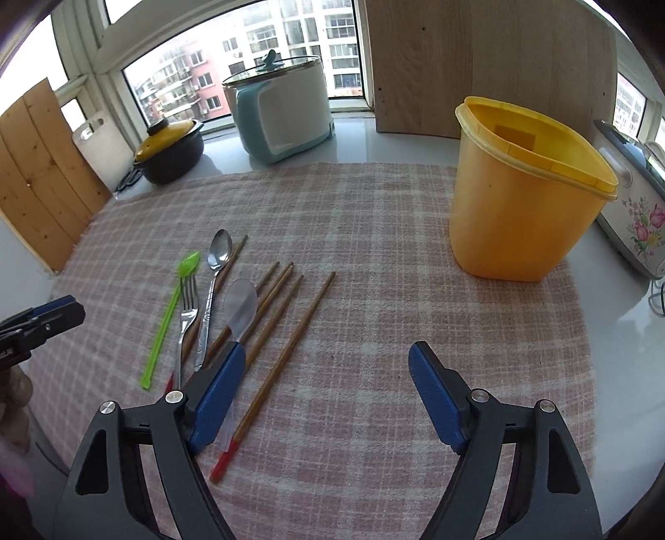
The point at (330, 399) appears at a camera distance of 18.1 centimetres.
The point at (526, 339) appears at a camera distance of 17.5 centimetres.
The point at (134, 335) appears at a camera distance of 23.5 centimetres.
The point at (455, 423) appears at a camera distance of 6.2 centimetres.
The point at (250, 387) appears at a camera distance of 19.3 centimetres.
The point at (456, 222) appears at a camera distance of 21.1 centimetres.
